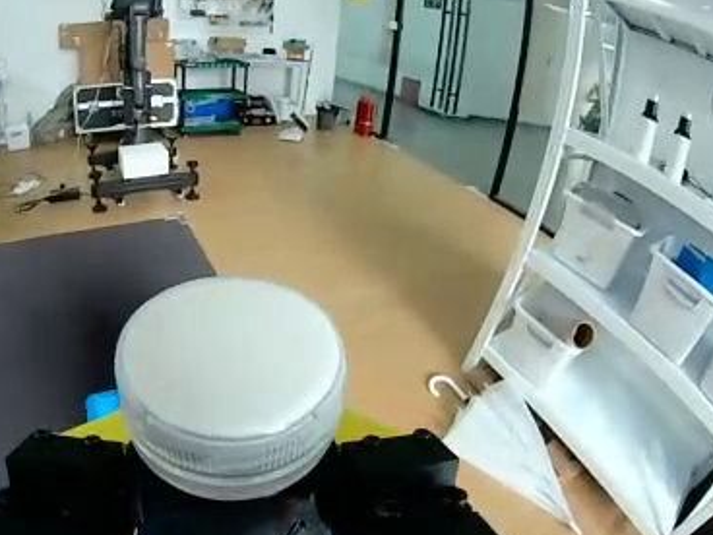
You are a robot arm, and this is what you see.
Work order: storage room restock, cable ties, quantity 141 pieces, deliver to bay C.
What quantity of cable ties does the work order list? The work order lists 141 pieces.
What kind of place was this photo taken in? A workshop or lab room
depth from camera for the point at pixel (229, 375)
Use meters. Approx. 0.07 m.
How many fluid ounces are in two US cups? 16 fluid ounces
need distance the point at pixel (229, 375) to point (274, 146)
Use meters. Approx. 3.70 m.
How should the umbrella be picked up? Grip it by its curved handle and lift it gently, keeping the pointed tip away from people.
Range to point (351, 161) (meters)? Approx. 3.52 m.
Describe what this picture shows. A round white-topped object sits in front of the camera in a room with a tan floor, a white shelving unit holding bins and bottles, a folded umbrella, glass doors and equipment at the back.
